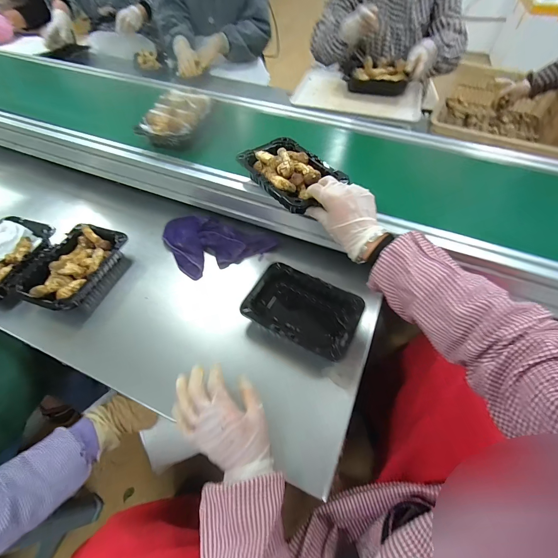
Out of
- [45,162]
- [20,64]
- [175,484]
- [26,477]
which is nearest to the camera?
[26,477]

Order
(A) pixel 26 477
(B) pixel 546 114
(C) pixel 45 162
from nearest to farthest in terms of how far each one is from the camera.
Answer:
(A) pixel 26 477 → (C) pixel 45 162 → (B) pixel 546 114

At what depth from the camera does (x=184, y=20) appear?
1.064 meters

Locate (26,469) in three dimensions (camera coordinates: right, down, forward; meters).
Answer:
(-0.315, 0.237, 0.363)

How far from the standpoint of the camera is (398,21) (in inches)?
34.53

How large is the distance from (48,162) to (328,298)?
745mm

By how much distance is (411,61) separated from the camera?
746 mm

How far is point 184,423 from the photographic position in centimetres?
38.2

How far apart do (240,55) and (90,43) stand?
0.580 meters

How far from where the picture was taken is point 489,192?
0.820m

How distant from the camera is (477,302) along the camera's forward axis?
33.2cm

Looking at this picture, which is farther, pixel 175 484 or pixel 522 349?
pixel 175 484

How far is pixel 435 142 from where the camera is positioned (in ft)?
2.110

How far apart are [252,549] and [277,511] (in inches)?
1.76

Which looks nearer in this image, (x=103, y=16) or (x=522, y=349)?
(x=522, y=349)

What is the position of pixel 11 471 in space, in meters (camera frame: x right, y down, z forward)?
(-0.328, 0.236, 0.357)

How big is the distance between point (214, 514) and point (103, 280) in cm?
42.9

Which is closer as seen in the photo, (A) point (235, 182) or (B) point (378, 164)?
(A) point (235, 182)

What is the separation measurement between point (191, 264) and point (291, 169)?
261 mm

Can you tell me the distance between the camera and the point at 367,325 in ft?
1.682

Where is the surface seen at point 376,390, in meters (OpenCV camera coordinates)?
(0.265, 0.304, 0.795)

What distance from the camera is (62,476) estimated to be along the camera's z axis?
37.7cm

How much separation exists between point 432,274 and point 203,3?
4.276ft
